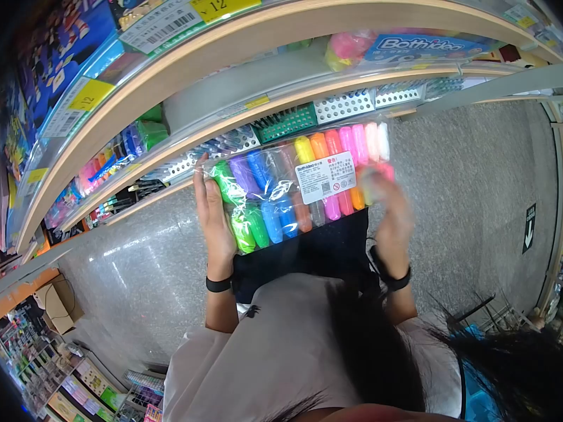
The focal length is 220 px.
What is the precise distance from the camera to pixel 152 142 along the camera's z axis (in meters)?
0.293

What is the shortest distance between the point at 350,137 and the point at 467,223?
0.782 metres

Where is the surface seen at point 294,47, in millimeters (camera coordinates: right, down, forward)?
(18, -269, 279)

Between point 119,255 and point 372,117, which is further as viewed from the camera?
point 119,255

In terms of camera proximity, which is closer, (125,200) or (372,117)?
(372,117)

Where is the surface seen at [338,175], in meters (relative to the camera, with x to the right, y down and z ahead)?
(0.077, -0.048, 0.284)

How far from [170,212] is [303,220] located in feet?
2.076

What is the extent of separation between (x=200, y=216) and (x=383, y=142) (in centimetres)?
29.2

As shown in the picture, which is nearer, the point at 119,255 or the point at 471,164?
the point at 471,164

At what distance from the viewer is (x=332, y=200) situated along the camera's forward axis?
307 mm

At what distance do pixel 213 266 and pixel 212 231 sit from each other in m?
0.056

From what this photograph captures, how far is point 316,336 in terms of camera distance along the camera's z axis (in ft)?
0.793

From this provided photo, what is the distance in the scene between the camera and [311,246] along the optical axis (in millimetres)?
393

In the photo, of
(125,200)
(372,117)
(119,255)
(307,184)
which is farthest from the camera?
(119,255)

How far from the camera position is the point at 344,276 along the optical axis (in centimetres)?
41.4

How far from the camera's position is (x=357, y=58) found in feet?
0.724

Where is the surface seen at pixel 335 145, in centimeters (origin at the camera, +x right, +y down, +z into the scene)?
(7.4, -9.1, 28.4)

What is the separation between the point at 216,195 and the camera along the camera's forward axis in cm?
26.5

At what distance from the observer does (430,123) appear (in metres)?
0.578

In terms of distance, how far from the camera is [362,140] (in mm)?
290

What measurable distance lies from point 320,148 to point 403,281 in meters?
0.255

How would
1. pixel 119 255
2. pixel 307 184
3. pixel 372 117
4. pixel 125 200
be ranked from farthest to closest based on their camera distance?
pixel 119 255 > pixel 125 200 > pixel 372 117 > pixel 307 184

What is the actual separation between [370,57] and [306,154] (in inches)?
6.43
